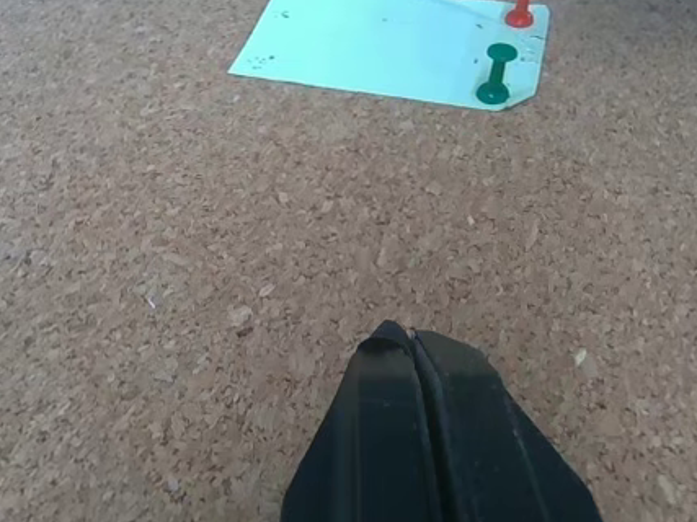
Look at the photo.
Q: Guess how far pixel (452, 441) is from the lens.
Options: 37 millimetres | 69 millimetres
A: 69 millimetres
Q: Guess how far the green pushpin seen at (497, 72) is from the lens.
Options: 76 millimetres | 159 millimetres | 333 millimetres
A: 159 millimetres
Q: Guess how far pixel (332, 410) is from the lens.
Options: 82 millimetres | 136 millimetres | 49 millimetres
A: 82 millimetres
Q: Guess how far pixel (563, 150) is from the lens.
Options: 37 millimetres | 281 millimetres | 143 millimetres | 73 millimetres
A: 143 millimetres
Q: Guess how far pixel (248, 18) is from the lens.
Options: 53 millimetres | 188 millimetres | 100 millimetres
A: 188 millimetres
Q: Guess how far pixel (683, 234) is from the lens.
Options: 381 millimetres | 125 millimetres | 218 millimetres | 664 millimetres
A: 125 millimetres
